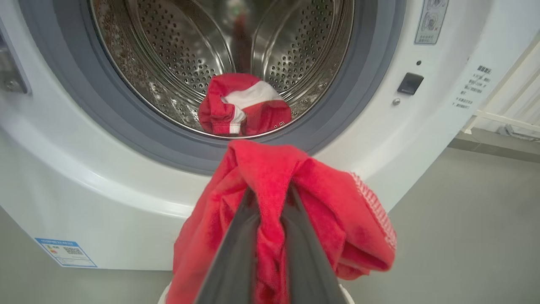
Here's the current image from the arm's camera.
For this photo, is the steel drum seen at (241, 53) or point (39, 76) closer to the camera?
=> Point (39, 76)
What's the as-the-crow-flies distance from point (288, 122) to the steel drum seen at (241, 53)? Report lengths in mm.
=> 300 mm
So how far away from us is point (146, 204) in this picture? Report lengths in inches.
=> 11.1 in
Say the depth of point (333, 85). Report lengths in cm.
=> 25.4 cm
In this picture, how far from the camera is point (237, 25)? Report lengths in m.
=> 0.481 m
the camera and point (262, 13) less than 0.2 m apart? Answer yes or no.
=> No
